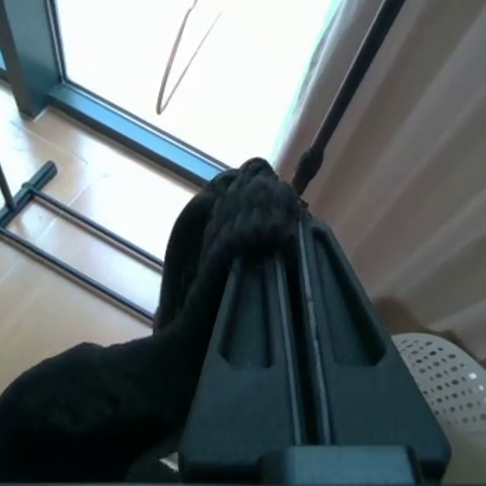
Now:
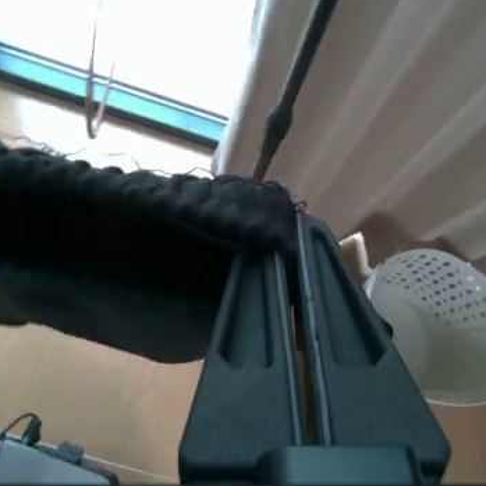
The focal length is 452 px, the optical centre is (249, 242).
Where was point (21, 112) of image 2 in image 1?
[81, 146]
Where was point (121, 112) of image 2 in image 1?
[169, 163]
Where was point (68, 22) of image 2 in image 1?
[143, 79]
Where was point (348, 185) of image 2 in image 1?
[367, 259]
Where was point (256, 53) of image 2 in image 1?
[304, 118]
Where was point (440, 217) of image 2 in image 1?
[451, 306]
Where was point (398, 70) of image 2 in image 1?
[427, 150]
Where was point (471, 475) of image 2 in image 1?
out of view
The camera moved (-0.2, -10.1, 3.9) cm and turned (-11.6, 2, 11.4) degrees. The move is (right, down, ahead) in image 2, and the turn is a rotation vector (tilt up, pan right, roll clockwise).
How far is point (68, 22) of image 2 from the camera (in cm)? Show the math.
In image 1: (143, 79)
Lens distortion: small
With the camera's turn undone = (143, 79) rotated by (11.6, -2, -11.4) degrees = (72, -6)
Disparity in y = -6 - 22 = -28 px
Pixels from centre = -6 - 242 = -248 px
Depth = (focal length * move down - pixels from centre * move ahead) / disparity = (452 * (-10.1) - (-248) * 3.9) / (-28) = (-4565.2 - (-967.2)) / (-28) = -3598 / (-28) = 128.5 cm
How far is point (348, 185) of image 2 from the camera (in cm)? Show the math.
In image 1: (367, 259)
Lens distortion: small
With the camera's turn undone = (367, 259) rotated by (11.6, -2, -11.4) degrees = (344, 145)
Disparity in y = 145 - 185 = -40 px
Pixels from centre = 145 - 242 = -97 px
Depth = (focal length * move down - pixels from centre * move ahead) / disparity = (452 * (-10.1) - (-97) * 3.9) / (-40) = (-4565.2 - (-378.3)) / (-40) = -4186.9 / (-40) = 104.7 cm
